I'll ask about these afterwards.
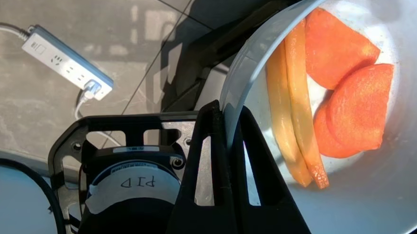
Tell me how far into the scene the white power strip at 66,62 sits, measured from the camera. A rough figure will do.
approximately 70 centimetres
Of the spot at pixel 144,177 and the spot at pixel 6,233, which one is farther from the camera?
the spot at pixel 6,233
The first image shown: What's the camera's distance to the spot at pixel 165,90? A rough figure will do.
approximately 83 centimetres
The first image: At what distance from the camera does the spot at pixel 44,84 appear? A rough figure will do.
approximately 76 centimetres
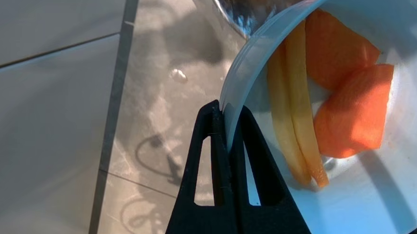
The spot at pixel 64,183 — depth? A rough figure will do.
approximately 48 centimetres
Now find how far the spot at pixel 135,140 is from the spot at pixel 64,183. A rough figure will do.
approximately 23 centimetres
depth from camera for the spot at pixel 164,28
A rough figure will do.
approximately 59 centimetres
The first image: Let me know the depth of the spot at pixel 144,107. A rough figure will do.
approximately 86 centimetres
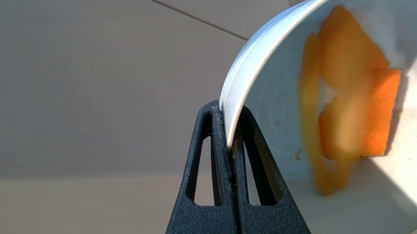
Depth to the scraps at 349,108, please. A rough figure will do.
approximately 15 centimetres
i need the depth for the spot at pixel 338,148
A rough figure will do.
approximately 16 centimetres
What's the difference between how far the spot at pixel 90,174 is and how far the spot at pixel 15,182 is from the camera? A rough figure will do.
approximately 3 centimetres
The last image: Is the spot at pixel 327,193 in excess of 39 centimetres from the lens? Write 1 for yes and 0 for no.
0
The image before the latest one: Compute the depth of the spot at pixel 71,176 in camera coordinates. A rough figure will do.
approximately 50 centimetres
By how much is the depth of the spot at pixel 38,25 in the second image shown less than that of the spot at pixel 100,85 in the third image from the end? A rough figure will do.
45 centimetres
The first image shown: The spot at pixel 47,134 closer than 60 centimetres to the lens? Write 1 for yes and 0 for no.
0
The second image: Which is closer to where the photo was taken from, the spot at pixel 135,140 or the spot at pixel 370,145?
the spot at pixel 370,145
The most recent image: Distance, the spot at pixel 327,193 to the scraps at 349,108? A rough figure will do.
approximately 5 centimetres
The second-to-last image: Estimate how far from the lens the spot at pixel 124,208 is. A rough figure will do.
approximately 78 centimetres
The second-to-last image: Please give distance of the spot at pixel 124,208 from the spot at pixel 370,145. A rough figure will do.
approximately 73 centimetres
